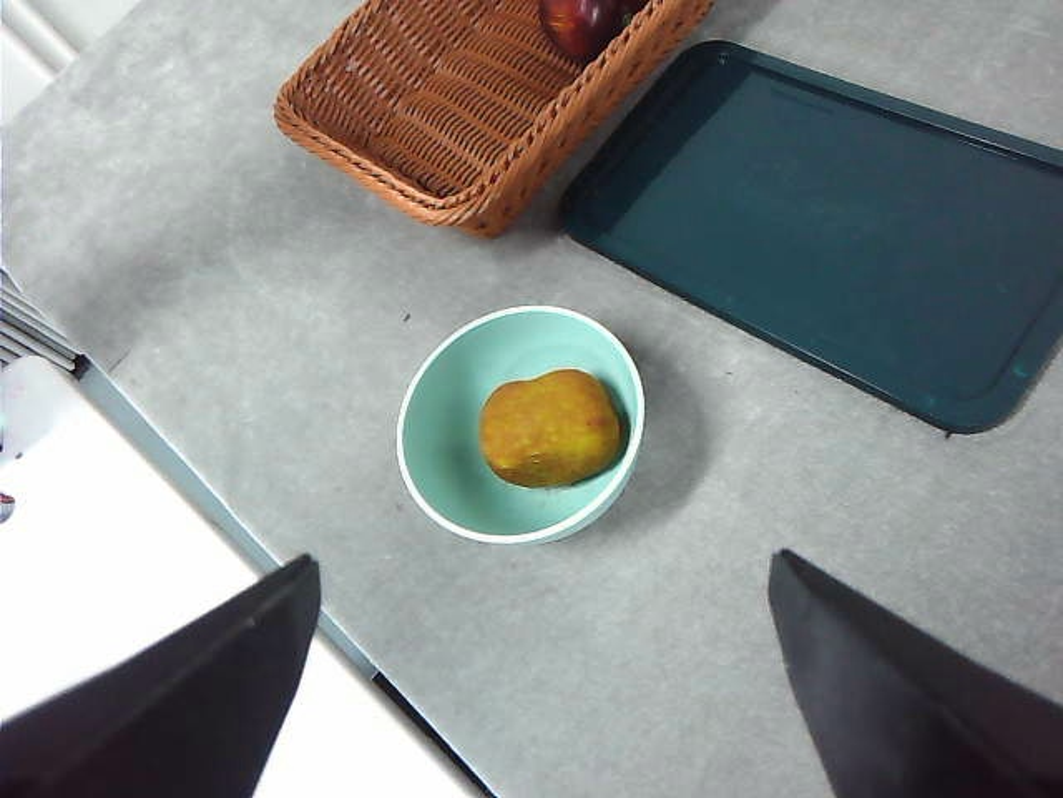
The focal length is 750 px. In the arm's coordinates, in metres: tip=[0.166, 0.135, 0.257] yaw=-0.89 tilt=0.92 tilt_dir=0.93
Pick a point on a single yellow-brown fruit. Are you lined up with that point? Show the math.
Single yellow-brown fruit: pixel (548, 426)
Spot straight below the gripper: (710, 726)
Offset right in the picture ~ -0.056 m
Offset up in the picture ~ 0.124 m
Picture right, in the arm's axes = (cos(yaw), sin(yaw)) = (cos(-0.89), sin(-0.89)) = (0.629, -0.777)
Picture up, in the arm's axes = (-sin(yaw), cos(yaw)) = (0.777, 0.629)
Move = offset right * picture right + offset up * picture up = -0.056 * (0.629, -0.777) + 0.124 * (0.777, 0.629) = (0.061, 0.122) m
Goal = tip + move = (0.166, 0.135) + (0.061, 0.122) = (0.227, 0.257) m
Distance to move = sqrt(0.061**2 + 0.122**2) = 0.136 m
Lined up (within 0.02 m)? 0.136 >= 0.02, so no
